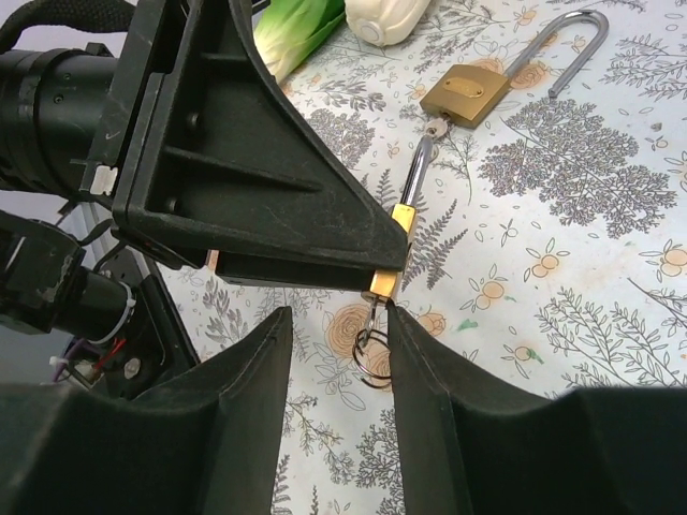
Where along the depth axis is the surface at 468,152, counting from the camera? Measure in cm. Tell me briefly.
The surface at 468,152 lies at roughly 31.9 cm from the camera.

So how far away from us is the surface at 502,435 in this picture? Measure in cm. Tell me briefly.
Looking through the camera, the surface at 502,435 is about 4.6 cm away.

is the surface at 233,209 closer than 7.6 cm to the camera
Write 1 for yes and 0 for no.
0

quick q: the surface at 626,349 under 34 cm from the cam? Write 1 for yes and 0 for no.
1

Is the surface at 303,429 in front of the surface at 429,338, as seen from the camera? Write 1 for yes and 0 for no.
0

